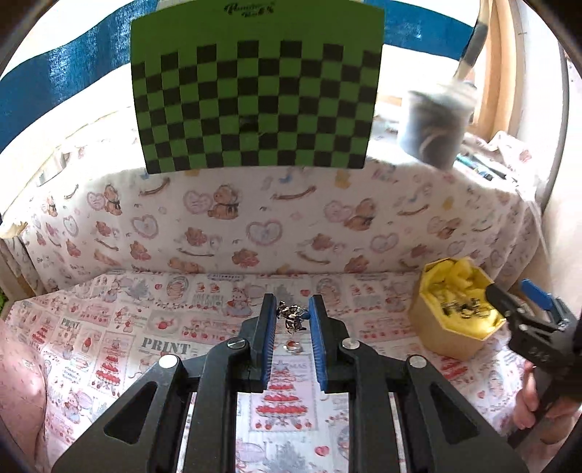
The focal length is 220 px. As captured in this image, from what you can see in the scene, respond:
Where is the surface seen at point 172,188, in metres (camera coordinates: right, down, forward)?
(-0.108, -0.050, 0.181)

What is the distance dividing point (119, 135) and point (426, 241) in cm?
44.8

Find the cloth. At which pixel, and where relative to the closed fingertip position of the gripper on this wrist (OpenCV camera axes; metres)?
[120,327], offset (-0.186, 0.058, 0.050)

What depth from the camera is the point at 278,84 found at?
0.116m

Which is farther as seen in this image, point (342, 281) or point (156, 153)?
point (342, 281)

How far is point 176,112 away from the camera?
0.393 ft

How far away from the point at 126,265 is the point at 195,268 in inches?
4.19

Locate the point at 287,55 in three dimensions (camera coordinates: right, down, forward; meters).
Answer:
(-0.001, -0.115, 0.102)

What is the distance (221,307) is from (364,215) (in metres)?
0.174

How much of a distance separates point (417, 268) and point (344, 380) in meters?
0.265

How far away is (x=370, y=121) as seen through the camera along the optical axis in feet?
0.441

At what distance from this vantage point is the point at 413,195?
20.1 centimetres

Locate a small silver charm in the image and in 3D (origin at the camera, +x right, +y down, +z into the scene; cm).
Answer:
(291, 317), at (0.1, 4.4, 12.7)

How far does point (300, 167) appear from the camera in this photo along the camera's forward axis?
18.0 centimetres

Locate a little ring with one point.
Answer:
(291, 346)

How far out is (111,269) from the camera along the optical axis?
243 millimetres

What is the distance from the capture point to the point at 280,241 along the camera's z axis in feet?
0.761

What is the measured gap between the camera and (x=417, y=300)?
20.2 centimetres

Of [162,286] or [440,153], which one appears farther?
[162,286]
